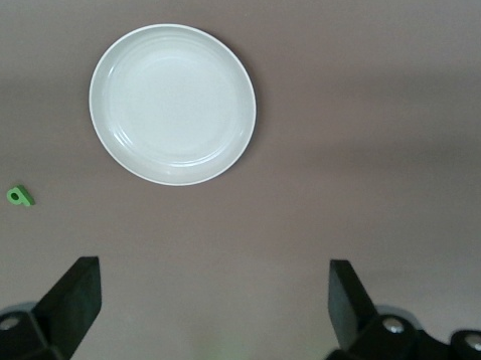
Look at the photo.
To fit around the beige plate located at 172,105, the fingers should spread 199 mm.
